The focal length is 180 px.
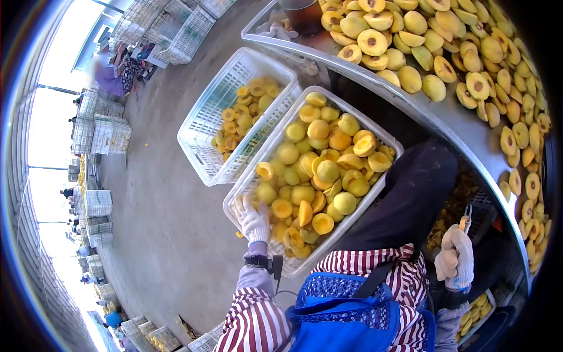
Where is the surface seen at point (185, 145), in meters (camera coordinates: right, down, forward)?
(-0.433, -0.126, 0.738)

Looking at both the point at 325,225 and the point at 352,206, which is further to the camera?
the point at 325,225

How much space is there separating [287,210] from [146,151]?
1511 mm

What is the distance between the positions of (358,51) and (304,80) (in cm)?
44.8

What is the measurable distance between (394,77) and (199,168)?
28.35 inches

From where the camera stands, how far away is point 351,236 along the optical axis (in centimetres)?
35.1

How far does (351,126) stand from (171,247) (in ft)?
4.644

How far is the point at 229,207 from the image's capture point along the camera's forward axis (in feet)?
2.036

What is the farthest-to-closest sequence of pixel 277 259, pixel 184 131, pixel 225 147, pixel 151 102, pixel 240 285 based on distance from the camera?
pixel 151 102 → pixel 225 147 → pixel 184 131 → pixel 277 259 → pixel 240 285

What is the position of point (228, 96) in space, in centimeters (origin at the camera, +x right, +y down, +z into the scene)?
(-25.6, -37.6, 80.1)

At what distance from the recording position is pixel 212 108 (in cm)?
78.6

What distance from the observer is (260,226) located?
49.3 centimetres

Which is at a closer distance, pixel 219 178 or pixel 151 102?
pixel 219 178

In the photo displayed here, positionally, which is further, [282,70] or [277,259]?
[282,70]

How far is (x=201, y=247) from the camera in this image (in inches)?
39.08

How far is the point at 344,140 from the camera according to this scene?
48.8 cm

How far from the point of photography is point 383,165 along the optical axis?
43.2 cm

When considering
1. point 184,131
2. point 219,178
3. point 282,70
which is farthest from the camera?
point 184,131

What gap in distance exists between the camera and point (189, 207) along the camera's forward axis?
1.041 m

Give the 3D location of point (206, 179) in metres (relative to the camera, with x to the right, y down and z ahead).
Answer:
(-0.291, 0.026, 0.664)

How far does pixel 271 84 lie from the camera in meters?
0.802

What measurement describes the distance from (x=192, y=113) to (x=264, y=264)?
698 mm

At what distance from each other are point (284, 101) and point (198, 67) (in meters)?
1.068
